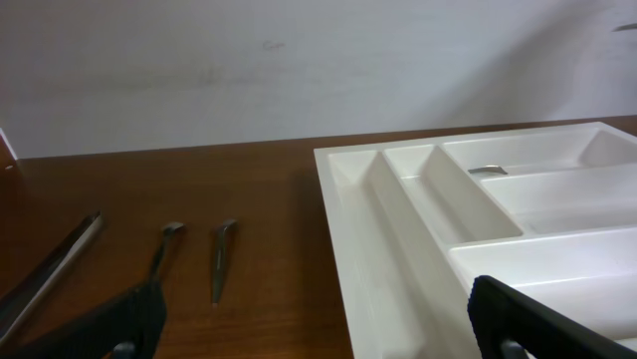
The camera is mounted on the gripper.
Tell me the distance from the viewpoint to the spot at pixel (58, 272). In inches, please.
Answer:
In camera coordinates, the spot at pixel (58, 272) has a depth of 13.3 inches.
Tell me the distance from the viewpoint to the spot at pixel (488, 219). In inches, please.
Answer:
In camera coordinates, the spot at pixel (488, 219) has a depth of 13.1 inches.
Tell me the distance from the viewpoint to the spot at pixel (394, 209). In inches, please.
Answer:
In camera coordinates, the spot at pixel (394, 209) has a depth of 15.2 inches.
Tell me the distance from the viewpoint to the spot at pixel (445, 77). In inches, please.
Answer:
In camera coordinates, the spot at pixel (445, 77) has a depth of 22.8 inches.
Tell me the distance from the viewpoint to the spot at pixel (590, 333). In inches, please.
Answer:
In camera coordinates, the spot at pixel (590, 333) has a depth of 2.4 inches.
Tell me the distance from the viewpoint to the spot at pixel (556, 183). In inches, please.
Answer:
In camera coordinates, the spot at pixel (556, 183) has a depth of 14.7 inches.
